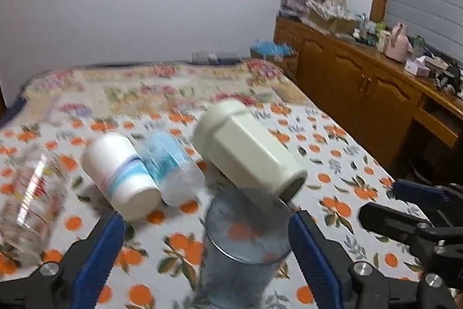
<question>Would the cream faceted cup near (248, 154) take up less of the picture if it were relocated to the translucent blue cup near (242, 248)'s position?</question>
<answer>No.</answer>
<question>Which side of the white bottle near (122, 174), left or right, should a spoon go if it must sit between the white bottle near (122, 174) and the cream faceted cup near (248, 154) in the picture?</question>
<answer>Right.</answer>
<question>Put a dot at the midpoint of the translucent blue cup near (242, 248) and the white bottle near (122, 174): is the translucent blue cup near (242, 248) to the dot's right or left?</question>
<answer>Right.</answer>
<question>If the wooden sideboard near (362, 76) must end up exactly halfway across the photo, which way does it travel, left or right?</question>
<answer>Left.</answer>
